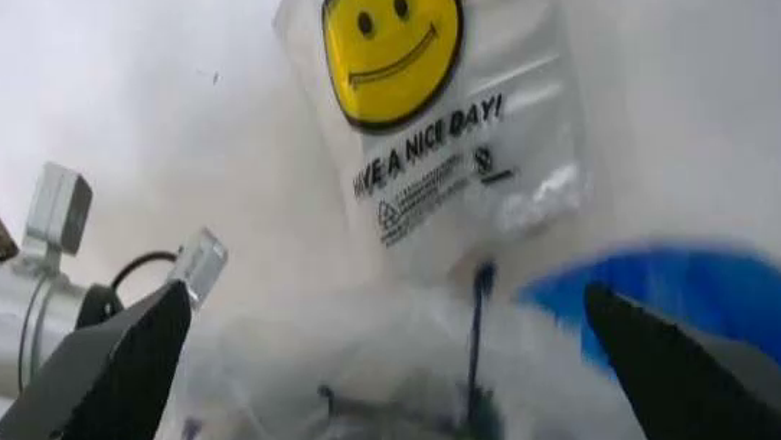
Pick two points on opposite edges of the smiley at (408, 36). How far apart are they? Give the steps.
Actual size: about 13.8 cm
Opposite edges: (327, 49), (463, 28)
Size in pixels = sqrt((463 - 327)^2 + (49 - 28)^2) = 138 px
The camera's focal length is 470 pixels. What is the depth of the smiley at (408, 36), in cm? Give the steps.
Depth = focal length * actual size / size in pixels = 470 * 13.8 / 138 = 47.0 cm
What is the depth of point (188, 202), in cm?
68.1
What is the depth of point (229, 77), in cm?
57.8
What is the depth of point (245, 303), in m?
0.72
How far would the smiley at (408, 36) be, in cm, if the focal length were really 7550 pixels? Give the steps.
Depth = focal length * actual size / size in pixels = 7550 * 13.8 / 138 = 755.0 cm
